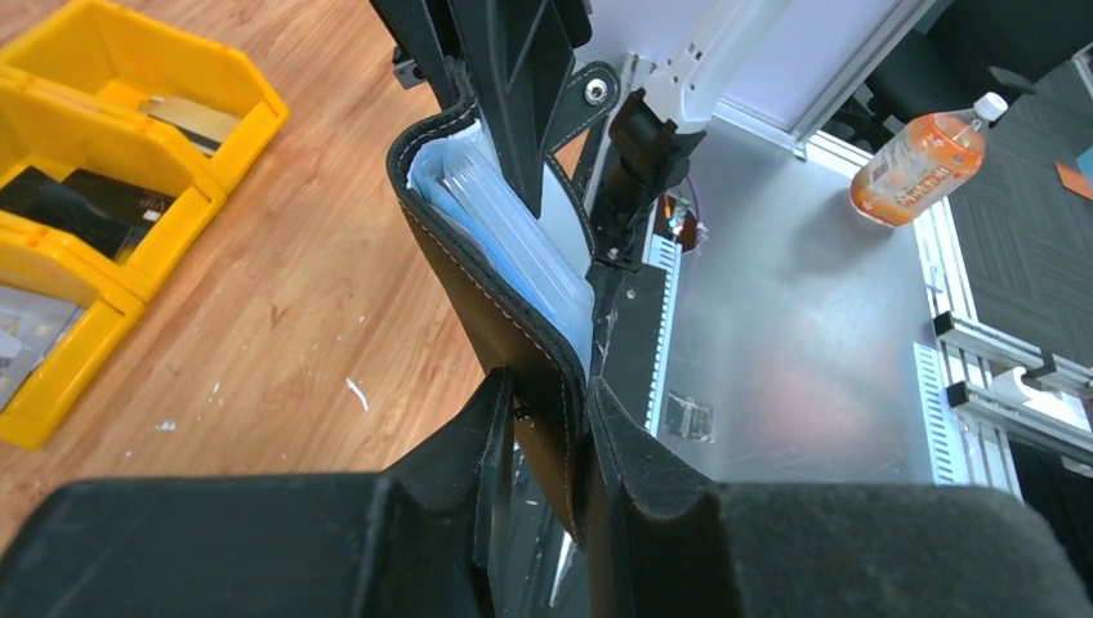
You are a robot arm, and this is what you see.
**Question:** After mirroring the image top-to-bottom, is the bottle at (927, 161) on the right or left side?
**Answer:** right

**Question:** After a vertical flip (top swapped with bottom), which half of the image would the bottle at (927, 161) be in, left or right?
**Answer:** right

